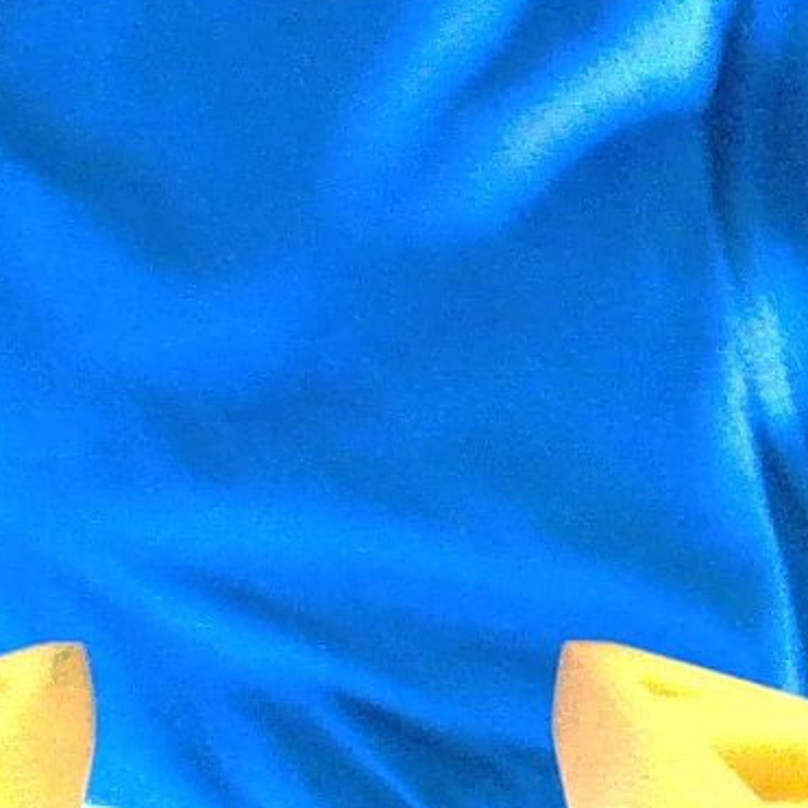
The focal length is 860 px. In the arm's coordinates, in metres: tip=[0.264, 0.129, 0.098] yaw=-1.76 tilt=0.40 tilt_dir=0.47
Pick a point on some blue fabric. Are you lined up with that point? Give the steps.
Blue fabric: at (277, 266)
Going straight down, the gripper lands at: (425, 483)
Gap right in the picture ≈ -0.030 m
Gap up in the picture ≈ 0.044 m
Picture right, in the arm's axes = (cos(yaw), sin(yaw)) = (cos(-1.76), sin(-1.76)) = (-0.188, -0.982)
Picture up, in the arm's axes = (-sin(yaw), cos(yaw)) = (0.982, -0.188)
Move = gap right × picture right + gap up × picture up = -0.030 × (-0.188, -0.982) + 0.044 × (0.982, -0.188) = (0.049, 0.021) m
Goal = tip + move = (0.264, 0.129) + (0.049, 0.021) = (0.313, 0.150) m
Length of the move = √(0.049² + 0.021²) = 0.053 m
Lined up (within 0.02 m)? 0.053 ≥ 0.02, so no
